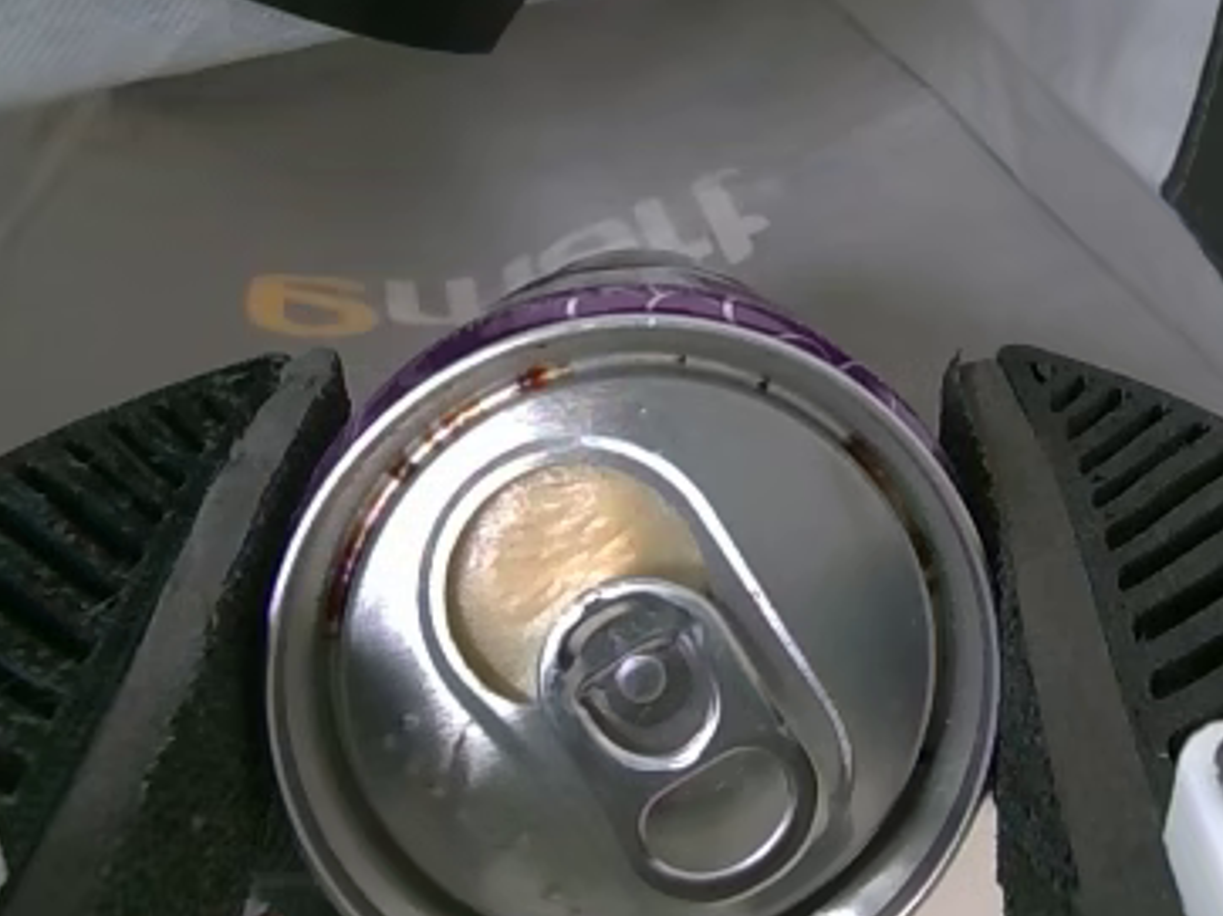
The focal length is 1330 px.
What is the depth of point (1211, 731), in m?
0.069
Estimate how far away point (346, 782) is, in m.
0.097
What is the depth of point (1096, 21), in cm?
23.8
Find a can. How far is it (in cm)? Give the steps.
Pixel: (633, 643)
Endpoints: (330, 465), (940, 872)
Size in the image = √((940 - 330)² + (872 - 465)²) = 733 px
Real size ≈ 5.4 cm
Distance from the camera = focal length · real size / size in the image = 1330 · 5.4 / 733 = 9.8 cm
